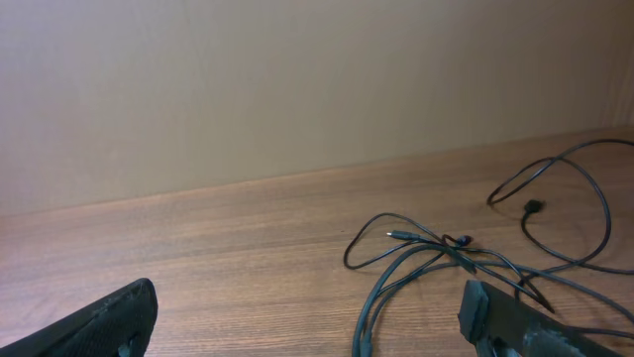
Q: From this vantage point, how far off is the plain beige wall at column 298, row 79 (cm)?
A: 56.4
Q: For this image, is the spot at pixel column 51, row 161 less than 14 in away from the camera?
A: No.
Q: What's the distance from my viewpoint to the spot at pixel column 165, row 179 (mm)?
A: 670
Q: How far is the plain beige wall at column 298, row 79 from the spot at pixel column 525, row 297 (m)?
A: 0.449
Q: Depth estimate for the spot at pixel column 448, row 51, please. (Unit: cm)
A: 52.9
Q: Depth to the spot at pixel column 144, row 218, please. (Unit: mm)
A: 590
